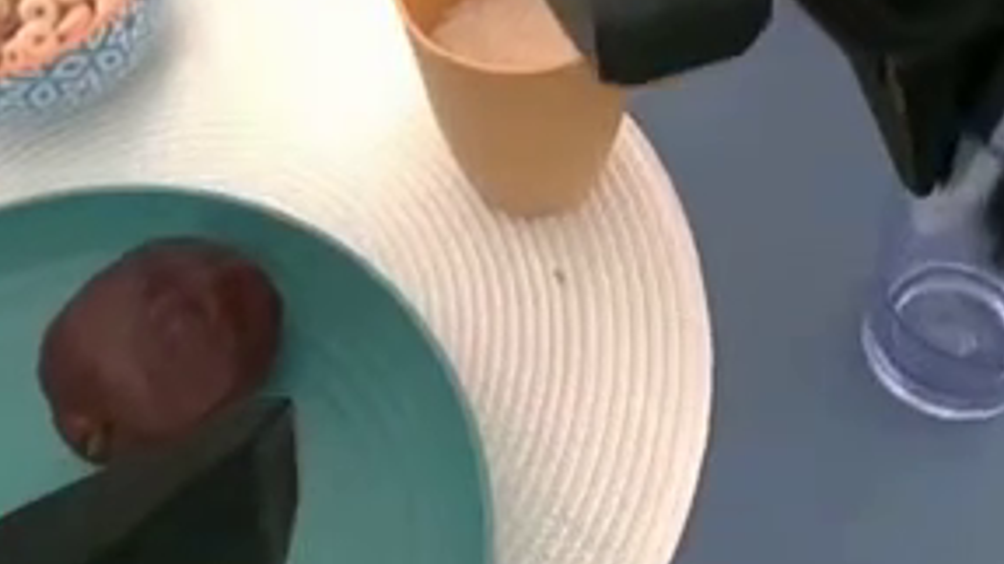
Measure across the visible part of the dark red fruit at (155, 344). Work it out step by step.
Physical size ≈ 7.2 cm
Edges: (50, 410), (267, 275)
Size in pixels = √((267 − 50)² + (410 − 275)²) = 256 px
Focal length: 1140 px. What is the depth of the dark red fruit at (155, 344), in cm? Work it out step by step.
Distance from the camera = focal length × physical size ÷ size in pixels = 1140 × 7.2 ÷ 256 = 32.1 cm
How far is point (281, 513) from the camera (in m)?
0.103
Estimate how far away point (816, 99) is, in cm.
45.6
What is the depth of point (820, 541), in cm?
36.3
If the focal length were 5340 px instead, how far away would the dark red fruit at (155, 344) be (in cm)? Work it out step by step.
Distance from the camera = focal length × physical size ÷ size in pixels = 5340 × 7.2 ÷ 256 = 150.2 cm
